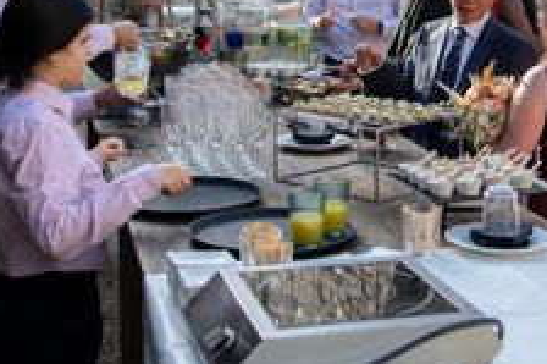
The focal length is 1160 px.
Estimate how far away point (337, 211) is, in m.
3.000
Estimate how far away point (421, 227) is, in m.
2.893
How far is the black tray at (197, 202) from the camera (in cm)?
339.1
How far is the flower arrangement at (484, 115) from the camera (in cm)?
362.3
